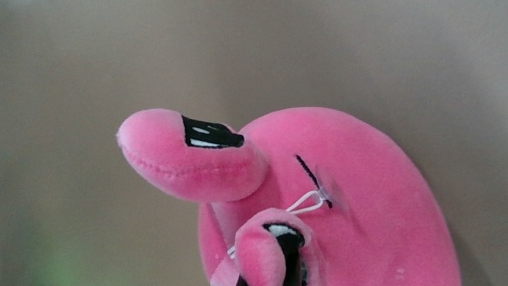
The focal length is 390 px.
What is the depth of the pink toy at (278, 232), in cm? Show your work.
True size ~ 12.2 cm
Edge pixels: (207, 276), (405, 155)
Apparent size = sqrt((405 - 207)**2 + (276 - 155)**2) = 232 px
Distance = focal length * true size / apparent size = 390 * 12.2 / 232 = 20.5 cm
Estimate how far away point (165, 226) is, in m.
0.477
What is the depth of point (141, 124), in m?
0.160
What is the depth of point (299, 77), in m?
0.403
